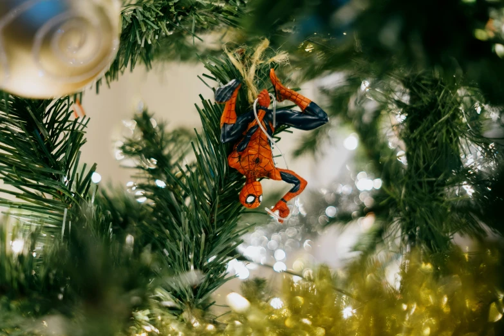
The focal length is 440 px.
Q: Tell me how far it is between the spider-man ornament @ (260, 142) and the knot of twine @ (253, 64). (Unit: cm) Reply in plain English.
A: The distance of the spider-man ornament @ (260, 142) from the knot of twine @ (253, 64) is about 5.0 cm.
Q: What's the z-distance of the knot of twine @ (253, 64) from the camera? (Unit: cm) Reply in plain English.
A: The camera's distance to the knot of twine @ (253, 64) comes out to 27.9 cm.
Q: How much extra distance from the camera does the spot at (214, 217) have compared with the spot at (337, 1)? (Unit: cm) Reply in plain English.
A: The difference in camera distance, the spot at (214, 217) minus the spot at (337, 1), is 11.5 cm.
Q: Distance from camera to the spider-man ornament @ (260, 142): does it exceed 10 cm? Yes or no?
A: yes
Q: what's the real distance the spot at (337, 1) to the spot at (334, 26)
(Unit: cm) Reply in plain English.
A: The segment joining the spot at (337, 1) and the spot at (334, 26) has a length of 1.0 cm.
Q: The spot at (334, 26) closer than 10 cm to the lens? Yes or no?
A: no
Q: Determine whether the spot at (481, 30) is positioned at a distance of less than 25 cm from the camera. Yes or no?
A: yes
Q: how far apart the spot at (214, 217) and the spot at (481, 30)
(Unit: cm) Reply in plain English.
A: The straight-line distance between the spot at (214, 217) and the spot at (481, 30) is 17.5 cm.
